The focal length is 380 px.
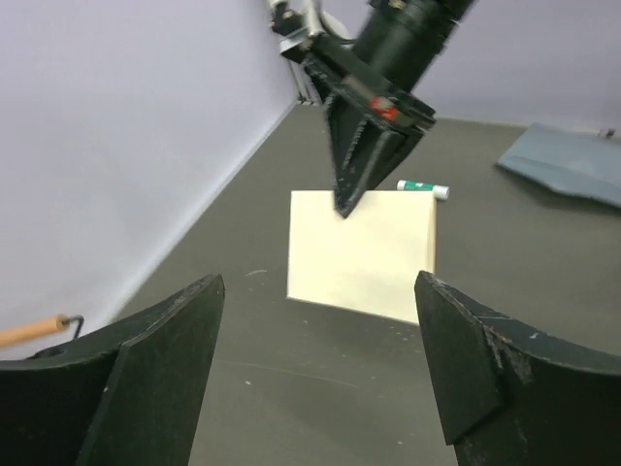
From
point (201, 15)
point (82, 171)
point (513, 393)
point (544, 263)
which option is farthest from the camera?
point (201, 15)

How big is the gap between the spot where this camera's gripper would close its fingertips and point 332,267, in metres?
0.164

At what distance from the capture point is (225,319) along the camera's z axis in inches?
23.14

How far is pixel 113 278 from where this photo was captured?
674 millimetres

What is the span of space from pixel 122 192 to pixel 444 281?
54.6 centimetres

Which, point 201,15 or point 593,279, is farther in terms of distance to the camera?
point 201,15

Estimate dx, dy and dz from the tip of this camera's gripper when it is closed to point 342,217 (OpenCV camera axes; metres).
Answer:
(0.020, -0.032, 0.156)

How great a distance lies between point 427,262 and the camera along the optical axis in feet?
0.883

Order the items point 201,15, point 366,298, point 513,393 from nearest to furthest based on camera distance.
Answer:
point 513,393 → point 366,298 → point 201,15

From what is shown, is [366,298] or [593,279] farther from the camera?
[593,279]

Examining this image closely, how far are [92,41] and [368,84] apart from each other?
0.515 meters

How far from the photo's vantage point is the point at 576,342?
17.00 inches

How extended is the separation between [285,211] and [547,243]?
0.420 meters

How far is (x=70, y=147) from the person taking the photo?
22.42 inches

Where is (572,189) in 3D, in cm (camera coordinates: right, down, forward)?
(37.3, -6.3, 54.3)

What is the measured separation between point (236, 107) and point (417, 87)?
38.4 centimetres

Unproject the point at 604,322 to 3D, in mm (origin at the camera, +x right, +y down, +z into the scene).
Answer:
(336, 104, 436)

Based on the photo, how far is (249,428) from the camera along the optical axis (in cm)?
47.5

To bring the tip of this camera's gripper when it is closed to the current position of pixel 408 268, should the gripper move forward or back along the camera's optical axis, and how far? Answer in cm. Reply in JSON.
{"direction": "forward", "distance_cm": 12.5}

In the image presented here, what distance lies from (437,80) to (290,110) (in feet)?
1.144

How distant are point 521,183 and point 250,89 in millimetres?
577

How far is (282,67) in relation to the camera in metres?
0.896

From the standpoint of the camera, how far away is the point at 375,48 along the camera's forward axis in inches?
10.23

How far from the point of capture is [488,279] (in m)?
0.508

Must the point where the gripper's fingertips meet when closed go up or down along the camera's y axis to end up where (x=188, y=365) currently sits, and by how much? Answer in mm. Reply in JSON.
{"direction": "down", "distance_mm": 19}

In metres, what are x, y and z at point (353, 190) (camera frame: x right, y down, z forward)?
(0.029, -0.033, 0.290)
